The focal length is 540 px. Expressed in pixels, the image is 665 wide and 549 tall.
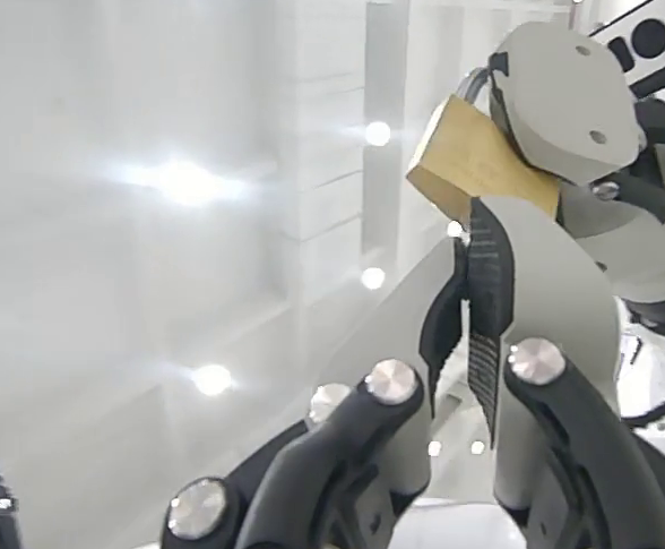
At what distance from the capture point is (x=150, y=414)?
3.91 metres

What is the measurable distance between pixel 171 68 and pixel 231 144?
642mm

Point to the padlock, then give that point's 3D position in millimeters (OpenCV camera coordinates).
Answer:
(475, 161), at (42, -33, 152)

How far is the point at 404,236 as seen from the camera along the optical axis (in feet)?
17.77

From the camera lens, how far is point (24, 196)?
289.5 cm

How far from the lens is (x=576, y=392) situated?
0.275 feet

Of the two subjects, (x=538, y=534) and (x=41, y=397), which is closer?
(x=538, y=534)

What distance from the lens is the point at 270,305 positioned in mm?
4432

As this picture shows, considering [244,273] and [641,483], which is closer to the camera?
[641,483]

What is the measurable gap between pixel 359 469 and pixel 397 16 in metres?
4.84

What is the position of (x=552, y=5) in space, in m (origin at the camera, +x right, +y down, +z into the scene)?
(2.671, -3.298, 6.031)

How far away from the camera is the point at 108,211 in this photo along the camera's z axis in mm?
3207

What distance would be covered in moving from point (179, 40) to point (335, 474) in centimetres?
349.2

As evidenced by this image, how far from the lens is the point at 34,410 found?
3.28 metres

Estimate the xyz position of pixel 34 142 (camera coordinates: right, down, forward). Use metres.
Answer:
(-1.432, -0.649, 2.841)

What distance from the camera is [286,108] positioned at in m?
3.78

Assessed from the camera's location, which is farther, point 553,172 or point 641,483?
point 553,172

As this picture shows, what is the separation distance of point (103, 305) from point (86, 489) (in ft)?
3.92
